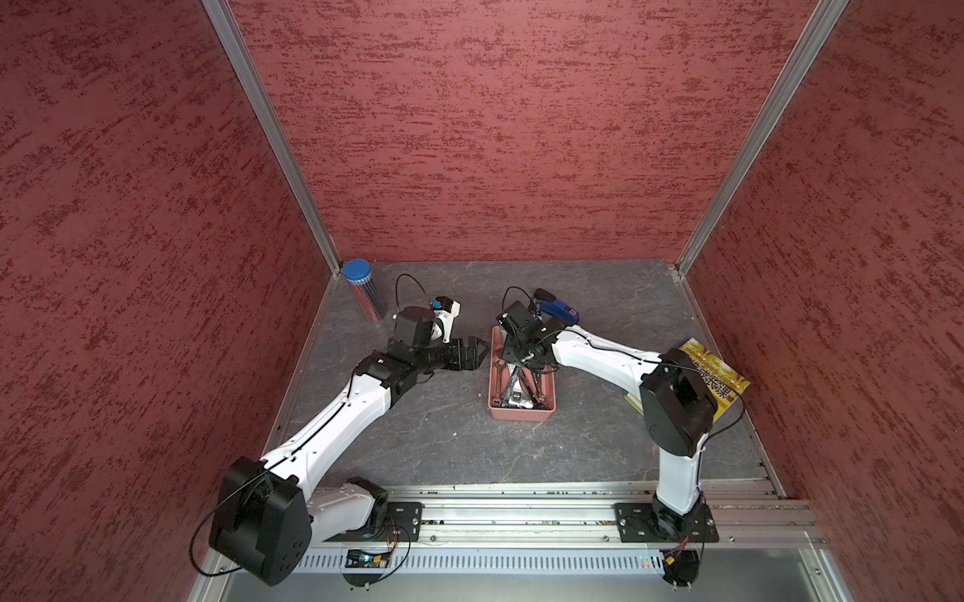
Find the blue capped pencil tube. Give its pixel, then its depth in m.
(357, 272), 0.937 m
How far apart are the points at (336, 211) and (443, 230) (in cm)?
32.8
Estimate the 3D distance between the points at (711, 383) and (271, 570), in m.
0.96
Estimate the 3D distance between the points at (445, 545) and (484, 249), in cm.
83.2
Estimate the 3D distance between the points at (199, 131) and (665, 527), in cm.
114.6
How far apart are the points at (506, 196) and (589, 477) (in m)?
0.76
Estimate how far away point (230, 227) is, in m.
0.77
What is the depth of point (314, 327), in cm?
113.2
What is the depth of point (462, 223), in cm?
114.2
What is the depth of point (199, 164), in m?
0.69
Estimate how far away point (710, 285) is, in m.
1.14
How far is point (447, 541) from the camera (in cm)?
73.5
